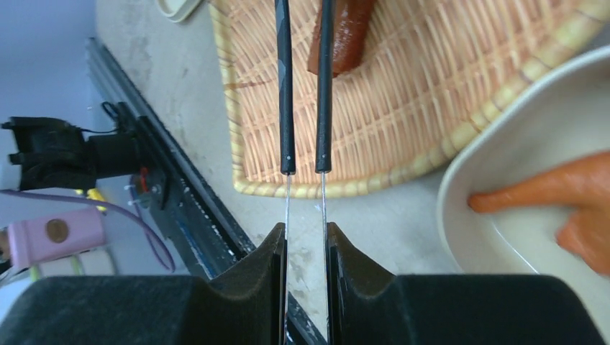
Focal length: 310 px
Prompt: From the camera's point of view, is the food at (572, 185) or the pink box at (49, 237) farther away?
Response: Of the pink box at (49, 237) and the food at (572, 185), the more distant from the viewpoint is the pink box.

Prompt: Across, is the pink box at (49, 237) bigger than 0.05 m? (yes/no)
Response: Yes.

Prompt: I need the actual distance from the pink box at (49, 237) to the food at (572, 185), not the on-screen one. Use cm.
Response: The Euclidean distance from the pink box at (49, 237) to the food at (572, 185) measures 85.1 cm.

